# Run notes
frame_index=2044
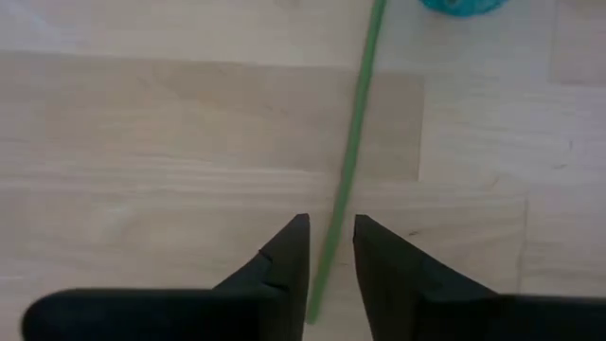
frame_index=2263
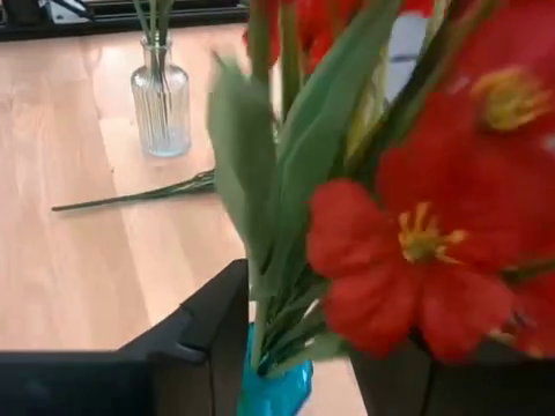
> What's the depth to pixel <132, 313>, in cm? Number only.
30.8
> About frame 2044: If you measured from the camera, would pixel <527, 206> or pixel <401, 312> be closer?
pixel <401, 312>
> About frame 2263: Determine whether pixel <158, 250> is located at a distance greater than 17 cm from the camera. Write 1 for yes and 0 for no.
1
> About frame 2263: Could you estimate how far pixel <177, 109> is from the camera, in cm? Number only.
38.4
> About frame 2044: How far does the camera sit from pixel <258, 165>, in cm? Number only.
14.2
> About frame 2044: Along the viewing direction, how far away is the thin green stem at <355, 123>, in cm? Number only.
13.8
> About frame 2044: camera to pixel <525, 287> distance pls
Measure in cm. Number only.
12.9
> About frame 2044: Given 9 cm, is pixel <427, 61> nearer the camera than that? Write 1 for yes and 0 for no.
0
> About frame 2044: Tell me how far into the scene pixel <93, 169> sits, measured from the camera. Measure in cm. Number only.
15.1
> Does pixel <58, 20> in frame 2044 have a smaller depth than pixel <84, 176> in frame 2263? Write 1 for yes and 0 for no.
1
